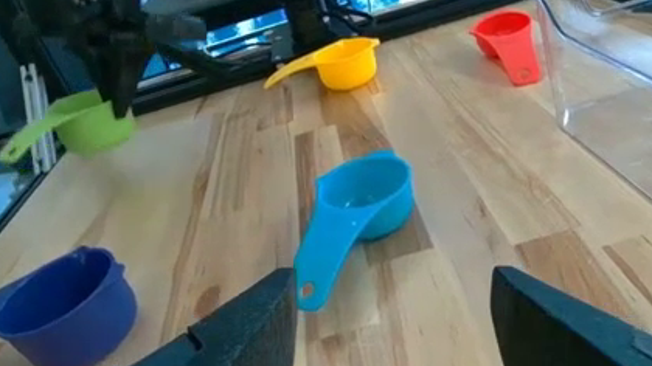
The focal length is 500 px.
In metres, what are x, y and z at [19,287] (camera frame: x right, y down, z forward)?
(-0.199, 0.068, 0.334)

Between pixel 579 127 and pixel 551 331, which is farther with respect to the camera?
pixel 579 127

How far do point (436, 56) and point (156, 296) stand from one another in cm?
42.1

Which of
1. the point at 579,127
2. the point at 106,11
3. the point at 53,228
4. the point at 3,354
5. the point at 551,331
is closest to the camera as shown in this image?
the point at 551,331

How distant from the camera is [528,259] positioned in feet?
0.94

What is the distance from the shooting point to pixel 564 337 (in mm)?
74

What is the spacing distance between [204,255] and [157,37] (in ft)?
0.68

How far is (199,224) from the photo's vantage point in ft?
1.41

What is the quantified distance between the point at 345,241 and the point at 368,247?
0.143 ft

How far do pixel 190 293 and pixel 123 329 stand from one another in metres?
0.05

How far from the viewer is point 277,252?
36.4cm

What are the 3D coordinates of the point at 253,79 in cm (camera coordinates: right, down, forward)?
(-10.1, -14.6, 72.5)

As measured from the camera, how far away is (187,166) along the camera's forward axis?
0.54 m

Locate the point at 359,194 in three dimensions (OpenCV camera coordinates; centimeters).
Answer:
(2.5, 0.9, 37.1)

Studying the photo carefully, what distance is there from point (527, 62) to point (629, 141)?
159 millimetres

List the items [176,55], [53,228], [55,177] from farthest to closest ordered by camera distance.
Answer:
[176,55]
[55,177]
[53,228]

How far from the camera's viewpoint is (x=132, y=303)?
0.34 meters

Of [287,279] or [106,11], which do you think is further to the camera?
[106,11]

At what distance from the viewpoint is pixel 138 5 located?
0.49 m

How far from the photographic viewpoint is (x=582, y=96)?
0.42 meters

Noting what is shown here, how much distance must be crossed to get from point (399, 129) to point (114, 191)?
0.30 meters

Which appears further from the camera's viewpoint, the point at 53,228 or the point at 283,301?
the point at 53,228

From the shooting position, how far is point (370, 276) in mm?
314
